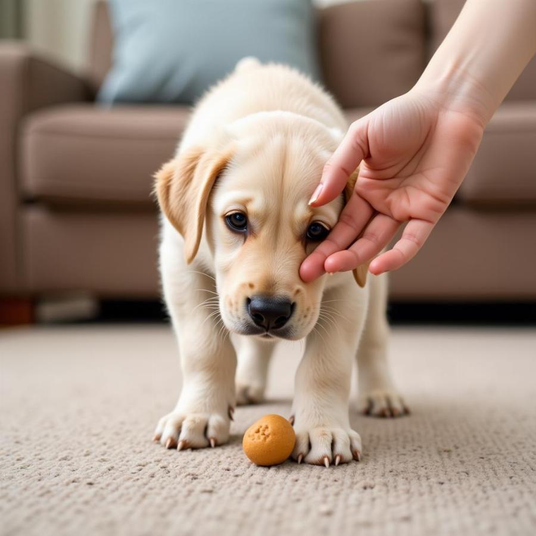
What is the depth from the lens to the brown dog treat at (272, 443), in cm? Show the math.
Edges: (242, 440), (295, 440)
True size across the view: about 3.2 cm
Apparent size = 295 - 242 = 53 px
Focal length: about 890 px
Depth = focal length * true size / apparent size = 890 * 3.2 / 53 = 53.7 cm
